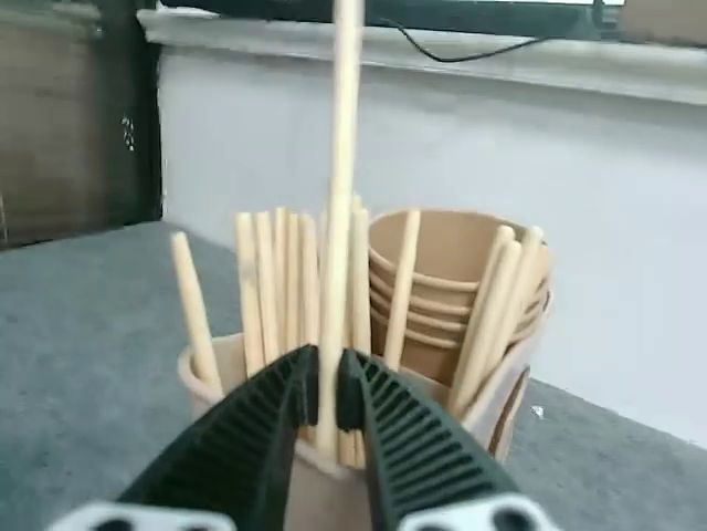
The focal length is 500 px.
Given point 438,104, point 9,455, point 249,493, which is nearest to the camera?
point 249,493

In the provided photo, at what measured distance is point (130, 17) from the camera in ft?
1.935

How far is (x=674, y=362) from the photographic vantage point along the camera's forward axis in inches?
14.65

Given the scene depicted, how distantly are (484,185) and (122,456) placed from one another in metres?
0.327

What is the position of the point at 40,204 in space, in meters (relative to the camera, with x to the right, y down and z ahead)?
(-0.392, -0.075, 0.603)

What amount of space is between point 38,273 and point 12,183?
0.146 meters

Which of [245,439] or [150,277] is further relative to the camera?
[150,277]

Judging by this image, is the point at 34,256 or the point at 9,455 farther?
the point at 34,256

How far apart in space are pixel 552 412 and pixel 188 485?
0.341 meters

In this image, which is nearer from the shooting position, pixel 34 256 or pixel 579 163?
pixel 579 163

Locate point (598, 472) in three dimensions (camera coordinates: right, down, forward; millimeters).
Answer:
(148, 131, 318)

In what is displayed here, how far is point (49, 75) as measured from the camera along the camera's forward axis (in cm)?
56.9

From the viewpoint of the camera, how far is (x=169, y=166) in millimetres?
642

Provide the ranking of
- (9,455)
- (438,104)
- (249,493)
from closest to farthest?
(249,493), (9,455), (438,104)

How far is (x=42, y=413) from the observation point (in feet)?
1.078

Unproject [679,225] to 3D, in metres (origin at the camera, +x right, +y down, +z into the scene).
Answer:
(0.217, -0.028, 0.346)

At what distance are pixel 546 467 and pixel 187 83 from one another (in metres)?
0.539

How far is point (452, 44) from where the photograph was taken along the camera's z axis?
1.304ft

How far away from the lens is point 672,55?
316 millimetres

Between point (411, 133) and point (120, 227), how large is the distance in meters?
0.426

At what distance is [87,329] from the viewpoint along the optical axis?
0.425 m

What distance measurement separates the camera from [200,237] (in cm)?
63.5

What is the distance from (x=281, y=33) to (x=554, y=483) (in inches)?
17.51
